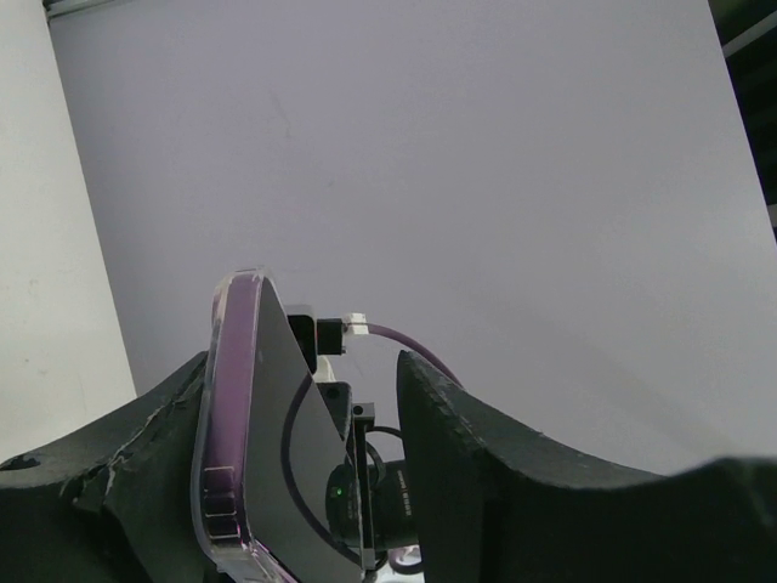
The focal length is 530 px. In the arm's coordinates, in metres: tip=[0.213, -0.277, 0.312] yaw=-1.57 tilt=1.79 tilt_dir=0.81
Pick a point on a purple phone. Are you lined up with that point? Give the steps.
Purple phone: at (262, 346)
Going straight down, the gripper lands at: (293, 368)
Gap right in the picture ≈ -0.010 m
Gap up in the picture ≈ -0.025 m (measured parallel to the ground, though from here the point appears above the landing spot)
Picture right, in the arm's axes = (cos(yaw), sin(yaw)) = (cos(-1.57), sin(-1.57)) = (0.001, -1.000)
Picture up, in the arm's axes = (-sin(yaw), cos(yaw)) = (1.000, 0.001)
Move = gap right * picture right + gap up * picture up = -0.010 * (0.001, -1.000) + (-0.025) * (1.000, 0.001) = (-0.025, 0.010) m
Target = tip + move = (0.213, -0.277) + (-0.025, 0.010) = (0.188, -0.267) m
Distance to move = sqrt((-0.025)^2 + 0.010^2) = 0.027 m
Lined up (within 0.02 m)? 0.027 >= 0.02, so no
